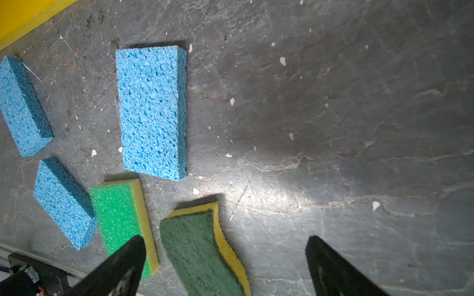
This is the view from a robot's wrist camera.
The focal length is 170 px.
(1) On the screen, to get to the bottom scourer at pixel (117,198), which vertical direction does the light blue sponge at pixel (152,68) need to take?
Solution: down
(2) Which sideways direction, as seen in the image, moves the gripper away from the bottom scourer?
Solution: right
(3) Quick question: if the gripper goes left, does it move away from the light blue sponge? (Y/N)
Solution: N.
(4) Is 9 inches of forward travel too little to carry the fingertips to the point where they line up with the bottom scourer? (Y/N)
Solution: N.
